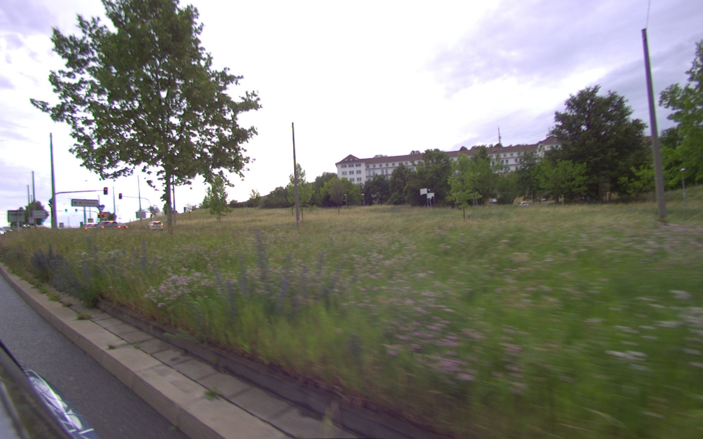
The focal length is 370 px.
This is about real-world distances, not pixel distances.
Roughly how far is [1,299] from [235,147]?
347 inches

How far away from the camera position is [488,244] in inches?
230

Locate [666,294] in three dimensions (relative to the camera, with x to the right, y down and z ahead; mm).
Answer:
(2505, 580, 2859)

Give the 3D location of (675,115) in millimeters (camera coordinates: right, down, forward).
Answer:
(18694, -5668, 20726)

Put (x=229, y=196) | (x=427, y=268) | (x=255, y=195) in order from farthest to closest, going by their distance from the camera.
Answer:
(x=255, y=195) → (x=229, y=196) → (x=427, y=268)

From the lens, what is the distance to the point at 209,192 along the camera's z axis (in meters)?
56.1

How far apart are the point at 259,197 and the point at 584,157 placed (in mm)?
57573

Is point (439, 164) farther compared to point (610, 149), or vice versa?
point (439, 164)

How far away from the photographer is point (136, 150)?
48.2 feet

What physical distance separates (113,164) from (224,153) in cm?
392

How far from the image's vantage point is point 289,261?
21.3 feet

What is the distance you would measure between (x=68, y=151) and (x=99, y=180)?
1.51 meters

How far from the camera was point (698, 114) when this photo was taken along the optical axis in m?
18.6

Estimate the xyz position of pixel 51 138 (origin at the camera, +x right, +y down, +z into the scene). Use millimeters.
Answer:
(-35741, -9453, 44312)

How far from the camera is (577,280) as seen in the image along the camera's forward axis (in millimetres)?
3709

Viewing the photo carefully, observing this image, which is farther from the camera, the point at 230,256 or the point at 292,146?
the point at 292,146

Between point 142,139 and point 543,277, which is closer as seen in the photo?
point 543,277

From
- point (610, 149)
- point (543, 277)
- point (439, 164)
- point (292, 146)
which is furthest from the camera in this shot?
point (439, 164)

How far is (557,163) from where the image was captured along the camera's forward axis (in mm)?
47960

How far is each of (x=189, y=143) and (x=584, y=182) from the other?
154 ft

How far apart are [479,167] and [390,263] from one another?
147 ft

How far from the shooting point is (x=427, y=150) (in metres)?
71.2

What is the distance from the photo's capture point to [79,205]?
3039 centimetres
